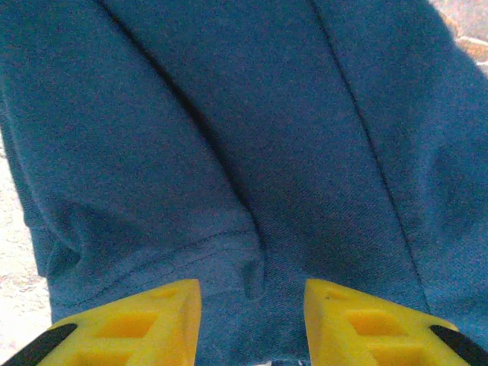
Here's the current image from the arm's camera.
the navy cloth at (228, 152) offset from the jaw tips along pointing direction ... 0.016 metres
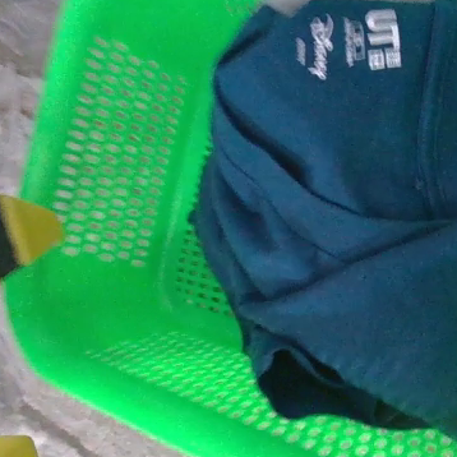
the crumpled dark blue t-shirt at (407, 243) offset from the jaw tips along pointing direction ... 0.111 metres
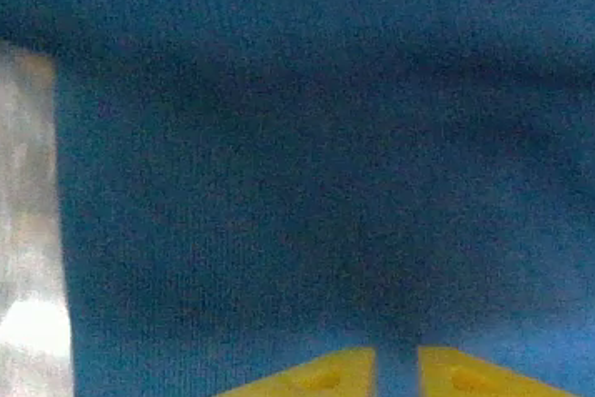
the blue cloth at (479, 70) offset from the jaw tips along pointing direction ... 0.035 metres
